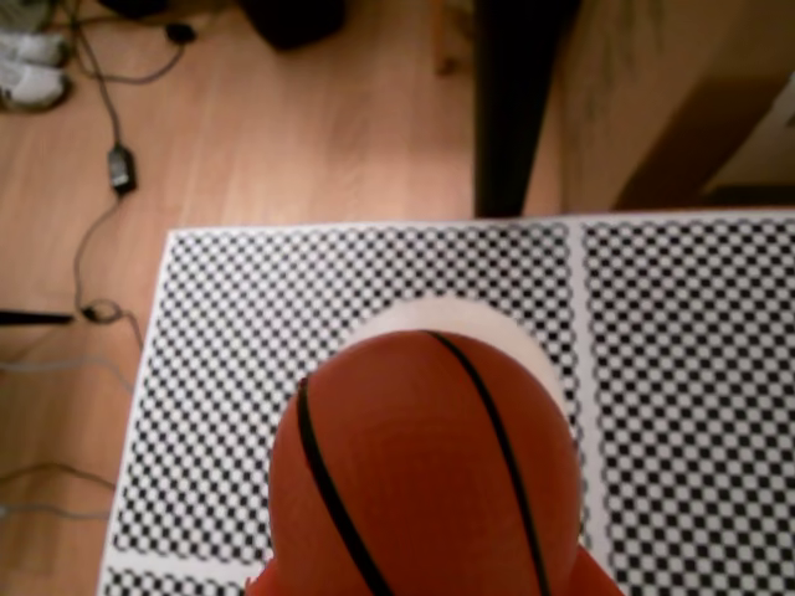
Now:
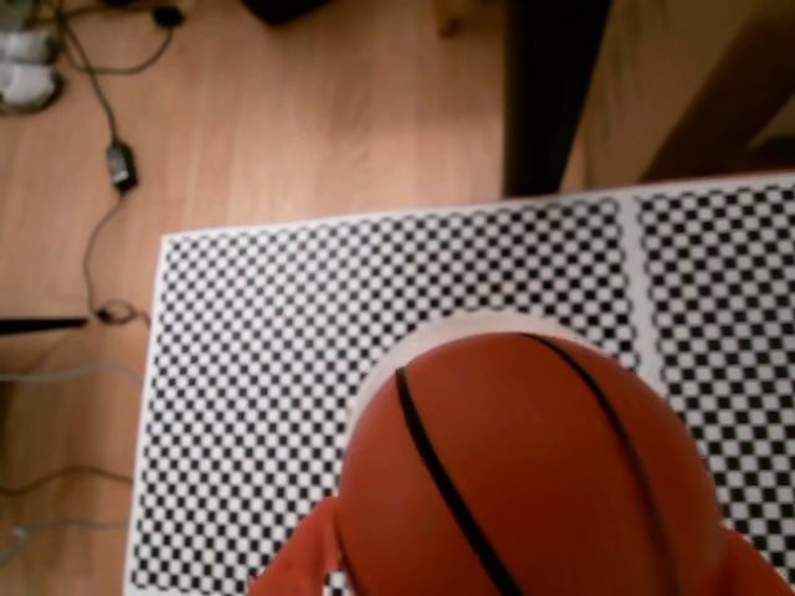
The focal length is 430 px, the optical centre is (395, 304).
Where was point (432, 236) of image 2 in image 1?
[410, 246]
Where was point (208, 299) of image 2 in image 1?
[206, 292]
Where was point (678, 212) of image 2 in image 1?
[616, 239]
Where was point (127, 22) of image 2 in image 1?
[139, 35]
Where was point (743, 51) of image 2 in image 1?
[694, 108]
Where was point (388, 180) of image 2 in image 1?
[379, 203]
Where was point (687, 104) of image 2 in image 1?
[646, 152]
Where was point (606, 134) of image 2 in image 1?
[580, 175]
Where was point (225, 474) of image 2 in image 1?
[209, 446]
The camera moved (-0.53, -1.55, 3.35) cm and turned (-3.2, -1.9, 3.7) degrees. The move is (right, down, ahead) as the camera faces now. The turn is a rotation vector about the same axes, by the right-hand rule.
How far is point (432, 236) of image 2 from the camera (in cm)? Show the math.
Same point in image 1: (410, 246)
Lens distortion: small
With the camera's turn undone = (410, 246) rotated by (3.2, 1.9, -3.7) degrees = (420, 220)
Shift in y = 220 − 236 = -16 px
Pixels from centre = 220 − 304 = -84 px
Depth = (focal length × move down − pixels from centre × move ahead) / shift = (430 × (-1.55) − (-84) × 3.35) / (-16) = (-666.5 − (-281.4)) / (-16) = -385.1 / (-16) = 24.1 cm
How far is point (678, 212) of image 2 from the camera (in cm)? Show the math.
Same point in image 1: (616, 239)
Lens distortion: small
With the camera's turn undone = (616, 239) rotated by (3.2, 1.9, -3.7) degrees = (631, 198)
Shift in x = 631 − 678 = -47 px
Pixels from centre = 631 − 395 = 236 px
Depth = (focal length × move right − pixels from centre × move ahead) / shift = (430 × (-0.53) − 236 × 3.35) / (-47) = (-227.9 − 790.6) / (-47) = -1018.5 / (-47) = 21.7 cm
